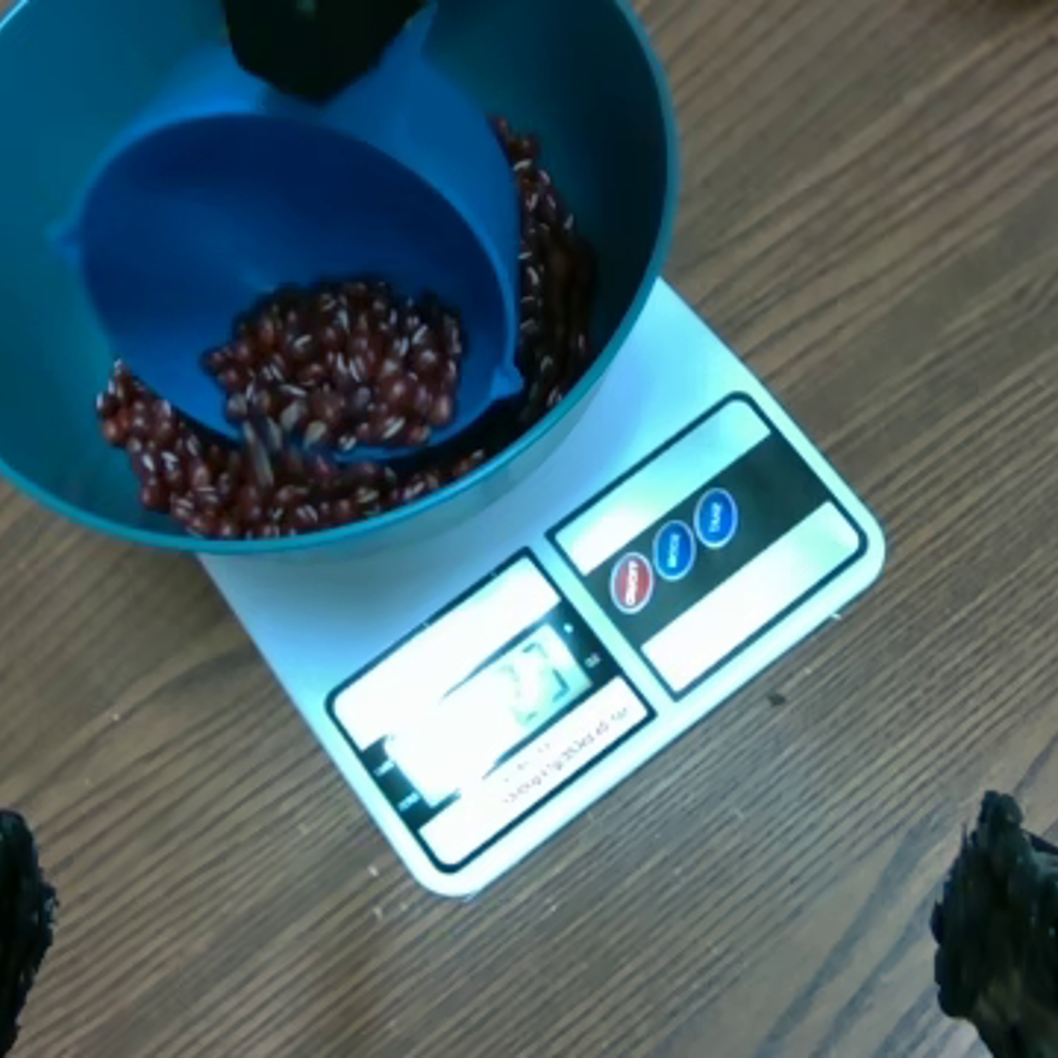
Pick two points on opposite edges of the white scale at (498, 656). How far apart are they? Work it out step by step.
Physical size: about 15.2 cm
Edge pixels: (321, 739), (785, 418)
Apparent size = sqrt((785 - 321)^2 + (739 - 418)^2) = 564 px
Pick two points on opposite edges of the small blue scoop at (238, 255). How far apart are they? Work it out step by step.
Physical size: about 8.4 cm
Edge pixels: (82, 278), (518, 214)
Apparent size = sqrt((518 - 82)^2 + (278 - 214)^2) = 441 px
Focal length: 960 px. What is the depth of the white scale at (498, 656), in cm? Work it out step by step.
Distance from the camera = focal length * physical size / apparent size = 960 * 15.2 / 564 = 25.9 cm
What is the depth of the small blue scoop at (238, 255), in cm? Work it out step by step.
Distance from the camera = focal length * physical size / apparent size = 960 * 8.4 / 441 = 18.3 cm
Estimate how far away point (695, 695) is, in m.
0.247
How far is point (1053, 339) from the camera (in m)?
0.282
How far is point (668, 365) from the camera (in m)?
0.268
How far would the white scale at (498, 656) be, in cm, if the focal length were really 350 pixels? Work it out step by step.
Distance from the camera = focal length * physical size / apparent size = 350 * 15.2 / 564 = 9.4 cm
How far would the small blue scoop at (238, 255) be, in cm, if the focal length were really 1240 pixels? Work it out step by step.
Distance from the camera = focal length * physical size / apparent size = 1240 * 8.4 / 441 = 23.6 cm
